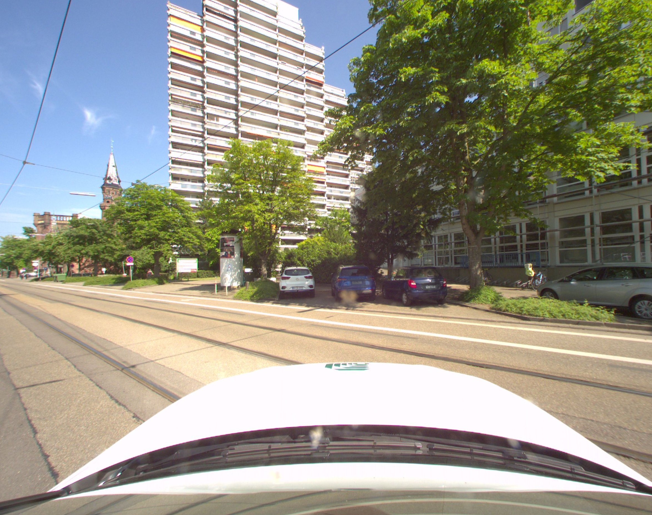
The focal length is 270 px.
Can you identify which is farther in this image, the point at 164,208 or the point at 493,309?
the point at 164,208

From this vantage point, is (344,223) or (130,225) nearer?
(130,225)

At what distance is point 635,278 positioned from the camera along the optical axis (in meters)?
6.60

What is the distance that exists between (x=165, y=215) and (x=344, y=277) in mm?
24472

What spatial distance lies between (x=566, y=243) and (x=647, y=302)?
11.6 metres

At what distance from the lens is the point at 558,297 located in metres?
8.66

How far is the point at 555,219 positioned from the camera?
50.3ft

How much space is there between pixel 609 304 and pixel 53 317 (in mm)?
17374

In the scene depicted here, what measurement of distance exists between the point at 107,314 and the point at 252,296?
5.67 meters

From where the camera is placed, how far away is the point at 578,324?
20.1ft

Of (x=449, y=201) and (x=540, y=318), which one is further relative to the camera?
(x=449, y=201)

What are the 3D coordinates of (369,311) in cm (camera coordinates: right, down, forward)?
(156, 187, 945)

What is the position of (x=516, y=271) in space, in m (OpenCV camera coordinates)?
(11.74, 0.82, 15.86)

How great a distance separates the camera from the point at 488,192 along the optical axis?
9879mm

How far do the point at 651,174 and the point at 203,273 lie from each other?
147 feet

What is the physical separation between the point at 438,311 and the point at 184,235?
32321 millimetres

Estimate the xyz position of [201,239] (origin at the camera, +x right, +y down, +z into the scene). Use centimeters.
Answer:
(-1401, -202, 3184)

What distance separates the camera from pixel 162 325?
25.3 feet

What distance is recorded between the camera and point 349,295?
448 inches

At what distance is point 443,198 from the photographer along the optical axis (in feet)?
45.6

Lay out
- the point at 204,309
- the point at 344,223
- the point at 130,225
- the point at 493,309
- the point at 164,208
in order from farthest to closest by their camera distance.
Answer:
the point at 344,223
the point at 130,225
the point at 164,208
the point at 204,309
the point at 493,309

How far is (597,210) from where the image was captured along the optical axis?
1360 cm

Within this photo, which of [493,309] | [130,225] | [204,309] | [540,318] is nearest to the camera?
[540,318]
